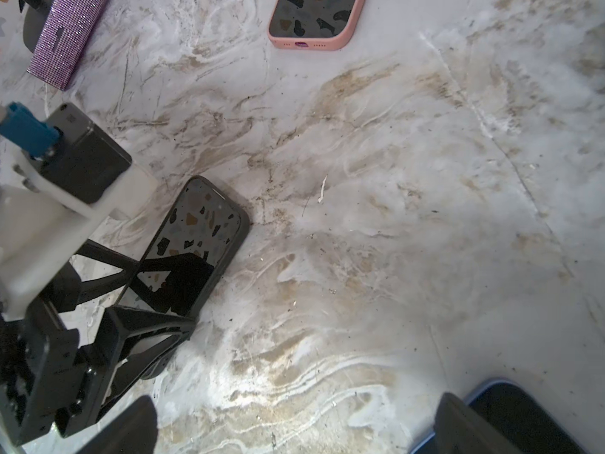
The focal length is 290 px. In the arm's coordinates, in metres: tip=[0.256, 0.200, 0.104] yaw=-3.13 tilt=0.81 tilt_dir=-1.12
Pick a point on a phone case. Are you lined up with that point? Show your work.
Phone case: pixel (290, 43)
Where the gripper would land if lowered straight down: (354, 370)
Gap right in the image ≈ -0.035 m
Gap up in the image ≈ 0.229 m
Image right, in the arm's axes = (cos(yaw), sin(yaw)) = (cos(-3.13), sin(-3.13)) = (-1.000, -0.012)
Image up, in the arm's axes = (-sin(yaw), cos(yaw)) = (0.012, -1.000)
Move = gap right × image right + gap up × image up = -0.035 × (-1.000, -0.012) + 0.229 × (0.012, -1.000) = (0.038, -0.229) m
Goal = tip + move = (0.256, 0.200) + (0.038, -0.229) = (0.294, -0.029) m
Distance to move = √(0.038² + (-0.229)²) = 0.232 m
Lined up (within 0.02 m)? 0.232 ≥ 0.02, so no
